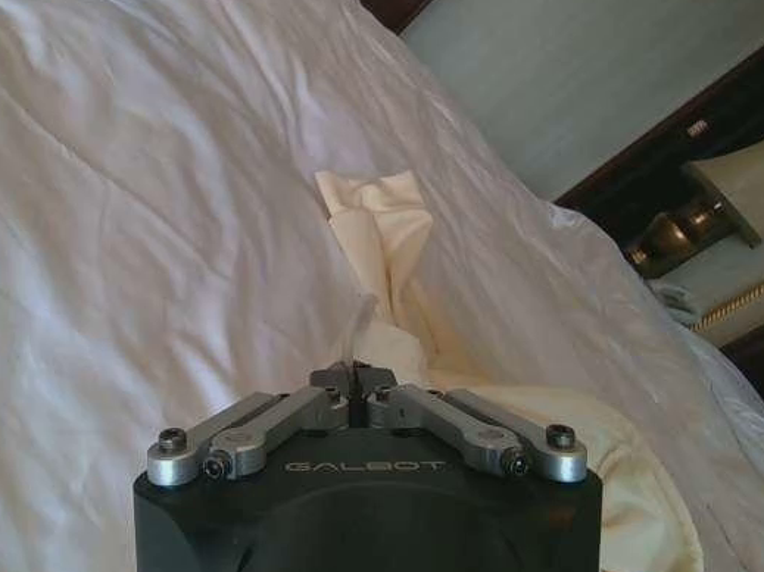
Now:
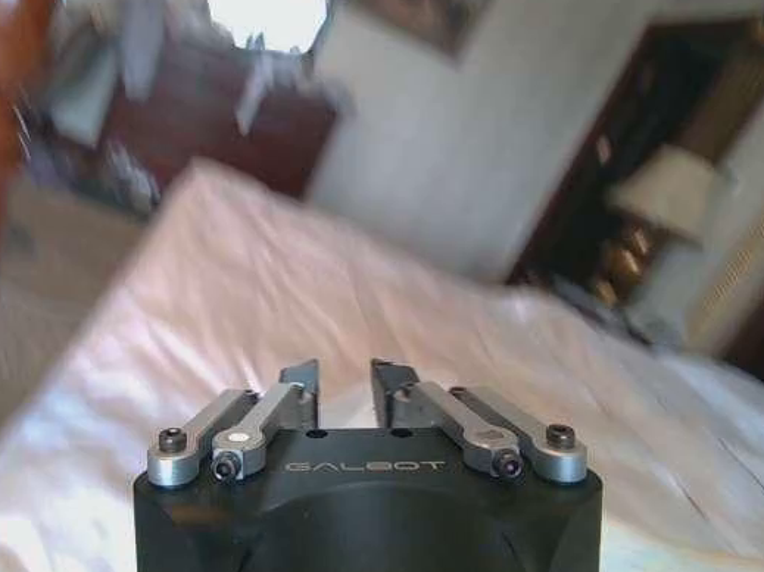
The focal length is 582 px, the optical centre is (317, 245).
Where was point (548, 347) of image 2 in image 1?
[574, 256]
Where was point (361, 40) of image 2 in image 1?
out of view
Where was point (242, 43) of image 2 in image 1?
out of view
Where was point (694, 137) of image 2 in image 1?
out of view
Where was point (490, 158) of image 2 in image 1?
[580, 89]
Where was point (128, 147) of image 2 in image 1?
out of view
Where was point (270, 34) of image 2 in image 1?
out of view
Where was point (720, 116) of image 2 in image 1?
out of view
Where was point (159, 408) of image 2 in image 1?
[201, 39]
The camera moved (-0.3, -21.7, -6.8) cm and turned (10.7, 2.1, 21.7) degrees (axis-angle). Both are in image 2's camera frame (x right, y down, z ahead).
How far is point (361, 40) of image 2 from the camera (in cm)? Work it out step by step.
Same point in image 1: out of view, so can't triangulate
Estimated depth ≈ 344.3 cm
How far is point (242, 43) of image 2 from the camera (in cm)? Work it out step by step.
Same point in image 1: out of view, so can't triangulate
Estimated depth ≈ 297.3 cm
